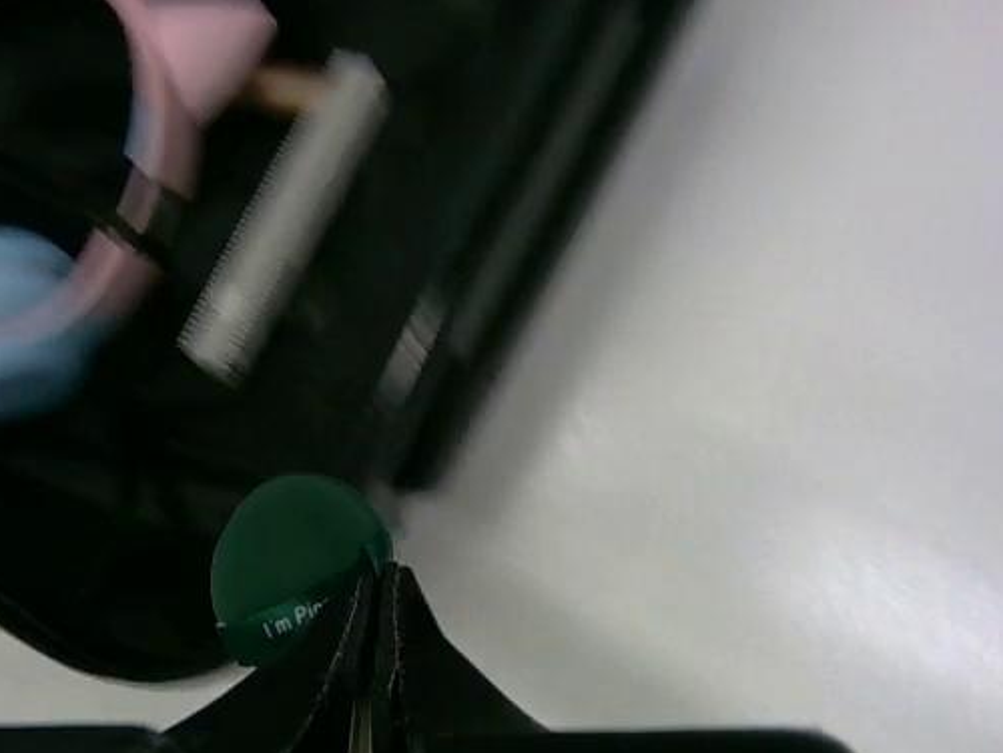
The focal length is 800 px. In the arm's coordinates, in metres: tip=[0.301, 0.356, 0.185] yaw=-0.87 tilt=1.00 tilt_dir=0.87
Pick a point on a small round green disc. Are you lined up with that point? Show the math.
Small round green disc: pixel (295, 567)
Where the gripper would land if it went straight down: (507, 571)
Error right in the image ≈ -0.018 m
Error up in the image ≈ 0.003 m
Image right, in the arm's axes = (cos(yaw), sin(yaw)) = (cos(-0.87), sin(-0.87)) = (0.645, -0.764)
Image up, in the arm's axes = (-sin(yaw), cos(yaw)) = (0.764, 0.645)
Move = error right · image right + error up · image up = -0.018 · (0.645, -0.764) + 0.003 · (0.764, 0.645) = (-0.009, 0.016) m
Target = tip + move = (0.301, 0.356) + (-0.009, 0.016) = (0.292, 0.372) m
Distance to move = √((-0.009)² + 0.016²) = 0.018 m
Lined up (within 0.02 m)? 0.018 < 0.02, so yes
